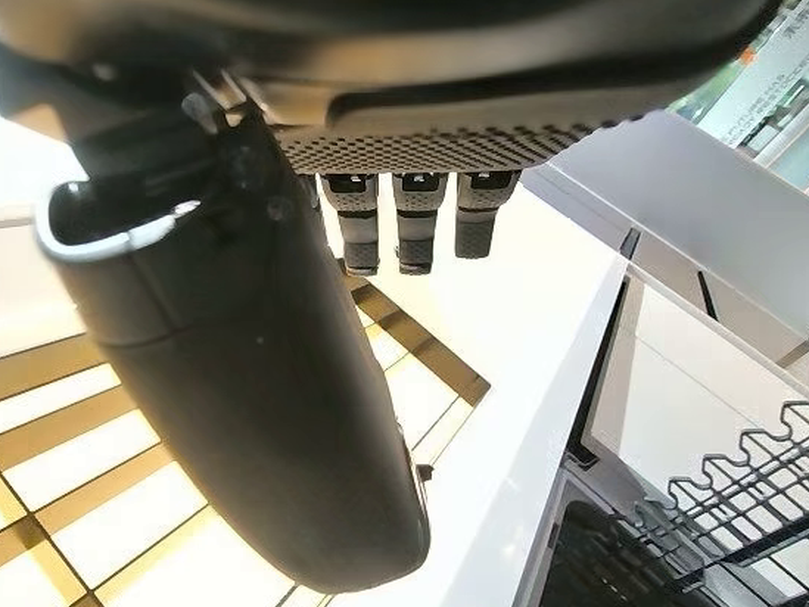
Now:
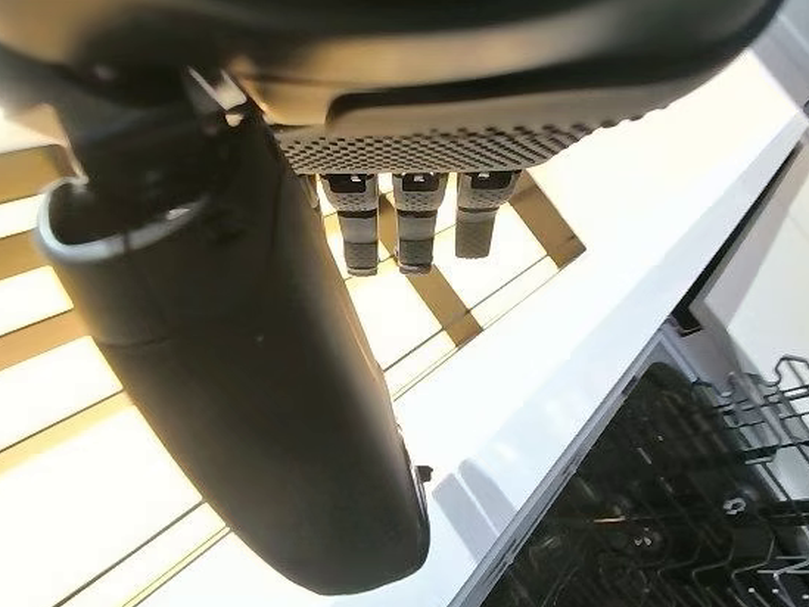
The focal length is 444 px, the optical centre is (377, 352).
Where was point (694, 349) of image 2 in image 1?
[600, 481]
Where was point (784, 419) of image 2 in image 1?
[696, 539]
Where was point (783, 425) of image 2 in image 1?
[698, 545]
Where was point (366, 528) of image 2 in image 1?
on the gripper
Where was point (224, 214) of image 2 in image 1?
on the gripper
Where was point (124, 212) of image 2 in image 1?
on the gripper
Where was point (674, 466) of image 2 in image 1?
out of view
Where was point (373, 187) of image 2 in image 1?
on the gripper
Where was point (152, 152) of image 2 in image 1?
on the gripper
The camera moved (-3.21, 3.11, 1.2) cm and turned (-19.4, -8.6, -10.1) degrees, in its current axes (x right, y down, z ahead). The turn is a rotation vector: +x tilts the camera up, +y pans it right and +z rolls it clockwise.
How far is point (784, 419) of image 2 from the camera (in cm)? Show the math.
Same point in image 1: (696, 539)
Lens distortion: small
Without the rotation = (696, 539) rotated by (19.4, 8.6, 10.1) degrees = (741, 449)
Disparity in x = 741 - 784 = -43 px
Pixels from centre = 741 - 377 = 364 px
Depth = (focal length * move right - pixels from centre * move ahead) / disparity = (444 * (-3.21) - 364 * 1.2) / (-43) = (-1425.24 - 436.8) / (-43) = -1862.04 / (-43) = 43.3 cm
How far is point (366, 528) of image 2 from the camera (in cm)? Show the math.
Same point in image 1: it moves with the camera, so can't triangulate
Depth by eye: about 8.0 cm
